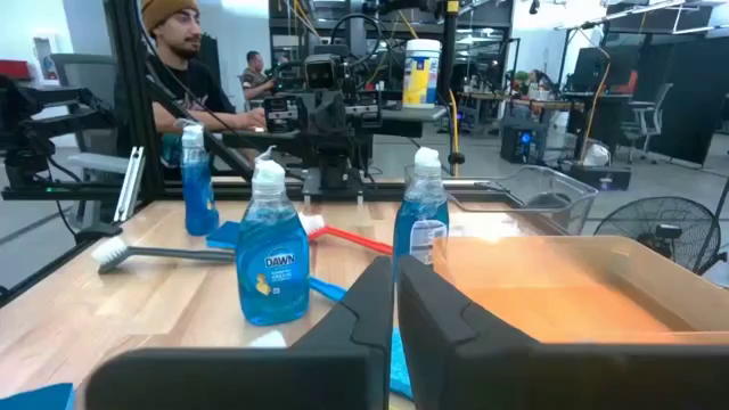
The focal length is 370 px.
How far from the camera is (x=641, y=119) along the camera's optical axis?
4.701 m

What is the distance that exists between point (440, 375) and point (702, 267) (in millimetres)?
2441

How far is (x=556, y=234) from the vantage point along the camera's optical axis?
2.015ft

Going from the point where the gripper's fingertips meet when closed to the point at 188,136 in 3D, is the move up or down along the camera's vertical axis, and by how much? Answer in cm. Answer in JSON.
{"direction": "up", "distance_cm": 12.6}

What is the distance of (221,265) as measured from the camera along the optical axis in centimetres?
49.6

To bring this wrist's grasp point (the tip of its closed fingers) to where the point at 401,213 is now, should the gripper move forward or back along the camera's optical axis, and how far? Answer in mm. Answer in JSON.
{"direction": "forward", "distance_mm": 342}

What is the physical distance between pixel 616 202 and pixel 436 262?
13.276 ft

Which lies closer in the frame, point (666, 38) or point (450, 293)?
point (450, 293)

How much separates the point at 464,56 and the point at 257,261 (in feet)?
19.746

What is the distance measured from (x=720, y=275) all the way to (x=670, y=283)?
262.0cm

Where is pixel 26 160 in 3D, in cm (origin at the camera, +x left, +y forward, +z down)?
(64.0, 70.2, -9.2)

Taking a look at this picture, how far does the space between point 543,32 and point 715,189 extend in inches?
112.68

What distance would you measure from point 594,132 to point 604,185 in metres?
0.860

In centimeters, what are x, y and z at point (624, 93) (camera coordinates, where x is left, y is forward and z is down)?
(-315.6, 437.7, -136.3)

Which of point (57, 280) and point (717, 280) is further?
point (717, 280)

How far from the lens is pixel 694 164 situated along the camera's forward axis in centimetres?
500.3

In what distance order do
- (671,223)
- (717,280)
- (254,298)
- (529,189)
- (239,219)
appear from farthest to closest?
(717,280)
(671,223)
(529,189)
(239,219)
(254,298)

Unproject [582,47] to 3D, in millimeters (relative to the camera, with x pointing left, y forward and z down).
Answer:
(-2963, 4893, -2146)

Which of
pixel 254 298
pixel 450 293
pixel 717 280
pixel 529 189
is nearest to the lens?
pixel 450 293

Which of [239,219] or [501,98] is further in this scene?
[501,98]

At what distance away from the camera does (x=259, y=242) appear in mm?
346

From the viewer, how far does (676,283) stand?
0.392 metres

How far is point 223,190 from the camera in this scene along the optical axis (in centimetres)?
75.9

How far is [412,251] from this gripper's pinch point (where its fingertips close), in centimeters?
34.6

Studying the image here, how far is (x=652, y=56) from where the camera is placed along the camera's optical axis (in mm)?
4772

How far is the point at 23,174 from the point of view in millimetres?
710

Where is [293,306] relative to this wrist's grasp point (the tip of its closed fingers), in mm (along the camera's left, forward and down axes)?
(80, 270, 83)
